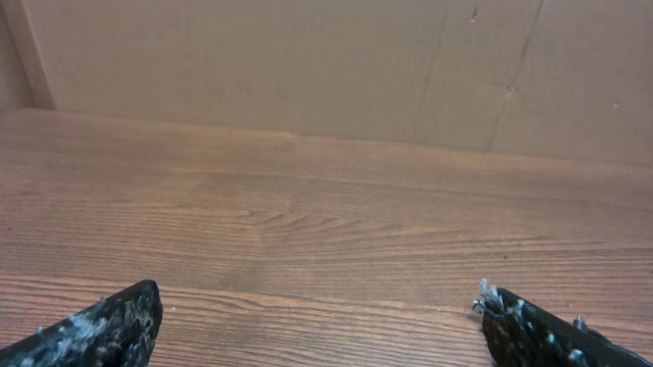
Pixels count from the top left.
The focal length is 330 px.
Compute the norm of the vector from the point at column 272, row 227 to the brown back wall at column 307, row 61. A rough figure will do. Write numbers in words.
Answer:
Three hundred fifteen millimetres
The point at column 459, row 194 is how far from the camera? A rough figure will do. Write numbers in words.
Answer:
Four hundred eighty-two millimetres
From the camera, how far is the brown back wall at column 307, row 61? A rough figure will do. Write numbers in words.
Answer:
Five hundred sixty millimetres
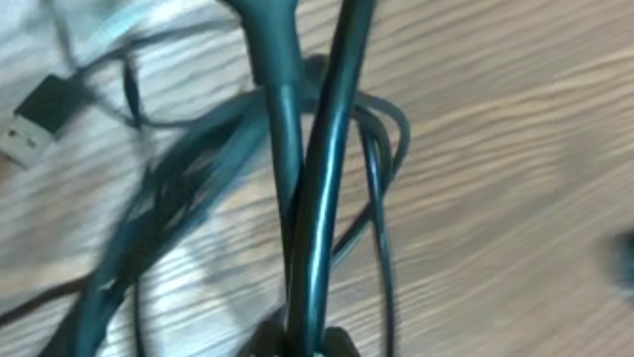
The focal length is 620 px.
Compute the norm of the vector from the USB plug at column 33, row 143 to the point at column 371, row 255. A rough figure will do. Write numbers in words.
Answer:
One hundred ninety-one millimetres
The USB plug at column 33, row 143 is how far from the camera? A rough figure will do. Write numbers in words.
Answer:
Two hundred eighty-six millimetres
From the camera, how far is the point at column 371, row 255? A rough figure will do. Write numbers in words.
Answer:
Three hundred sixty-four millimetres
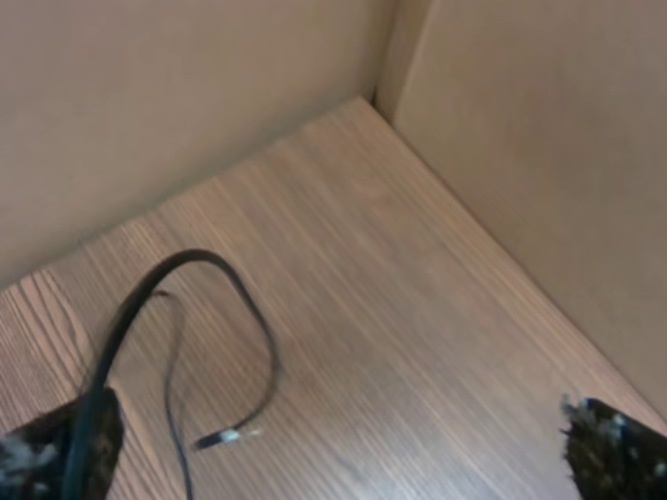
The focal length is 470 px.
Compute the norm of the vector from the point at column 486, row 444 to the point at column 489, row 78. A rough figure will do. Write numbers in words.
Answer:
Three hundred twenty millimetres
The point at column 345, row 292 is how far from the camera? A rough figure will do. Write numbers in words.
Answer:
Four hundred fifty-nine millimetres
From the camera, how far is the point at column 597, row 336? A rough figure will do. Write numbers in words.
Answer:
Four hundred forty-four millimetres
